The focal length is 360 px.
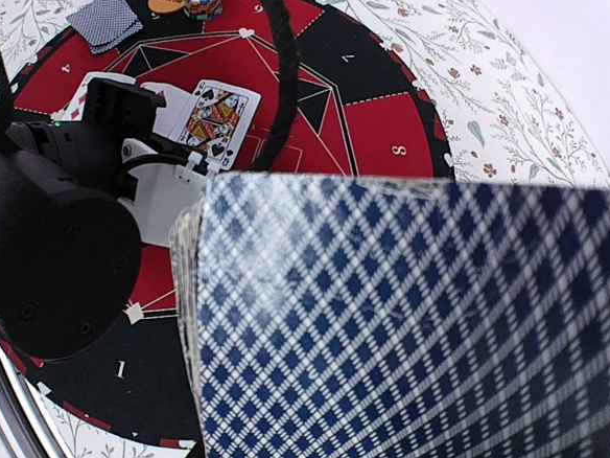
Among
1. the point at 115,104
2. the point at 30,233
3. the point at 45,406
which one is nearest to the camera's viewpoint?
the point at 30,233

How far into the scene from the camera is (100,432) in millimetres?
214

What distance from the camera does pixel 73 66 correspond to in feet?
0.953

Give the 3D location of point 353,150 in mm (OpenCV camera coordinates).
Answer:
(43, -70, 310)

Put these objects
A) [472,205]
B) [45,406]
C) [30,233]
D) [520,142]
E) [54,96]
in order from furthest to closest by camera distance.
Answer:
1. [520,142]
2. [54,96]
3. [45,406]
4. [30,233]
5. [472,205]

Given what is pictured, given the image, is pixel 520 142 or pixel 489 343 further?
pixel 520 142

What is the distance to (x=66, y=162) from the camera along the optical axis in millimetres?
140

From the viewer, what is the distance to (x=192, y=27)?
32.3cm

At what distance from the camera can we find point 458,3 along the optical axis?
415mm

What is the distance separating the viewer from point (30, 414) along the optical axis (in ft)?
0.718

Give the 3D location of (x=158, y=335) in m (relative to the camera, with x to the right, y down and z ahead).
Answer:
(-0.110, 0.079, 0.243)

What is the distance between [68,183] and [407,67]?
1.185ft

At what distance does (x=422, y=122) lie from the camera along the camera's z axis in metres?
0.332

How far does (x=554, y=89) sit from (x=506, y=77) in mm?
102

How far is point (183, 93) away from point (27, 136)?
0.624 feet

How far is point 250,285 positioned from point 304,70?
1.065ft

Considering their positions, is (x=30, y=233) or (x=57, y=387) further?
(x=57, y=387)

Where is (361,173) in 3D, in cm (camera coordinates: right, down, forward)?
(4.9, -4.9, 30.4)

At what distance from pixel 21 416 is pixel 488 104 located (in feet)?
1.907

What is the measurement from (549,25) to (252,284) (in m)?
0.552

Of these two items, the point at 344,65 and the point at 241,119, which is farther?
the point at 344,65

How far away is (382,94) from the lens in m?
0.334

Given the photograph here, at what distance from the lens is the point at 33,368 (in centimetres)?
21.5
